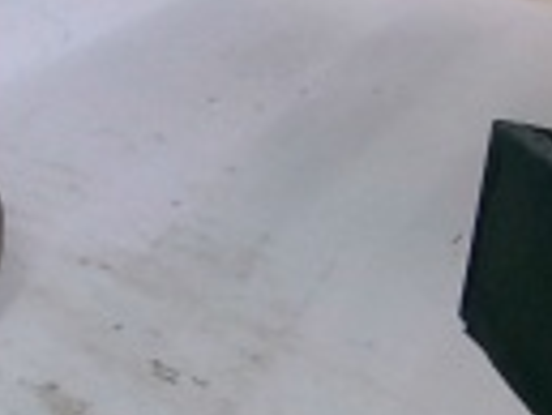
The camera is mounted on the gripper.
(1) What's the z-distance of pixel [519, 216] from the camera? Answer in a sentence.
Solution: I'd estimate 104 mm.
(2) From this vantage point, how far off is pixel [139, 6]? Tell me briefly.
Solution: Looks like 470 mm.
(3) Next, the distance between pixel [519, 216] and pixel [502, 100]. Tell me briefly.
Solution: Best guess: 339 mm.
(4) Find the distance between pixel [228, 130] and the camera. Answer in a sentence.
Solution: The depth is 372 mm.
(5) how far between pixel [472, 49] and pixel [382, 314]
Answer in a sentence.
Solution: It's about 227 mm.
(6) Could you estimate how far pixel [382, 314] is from the camera? Tell me briefly.
Solution: 290 mm from the camera.
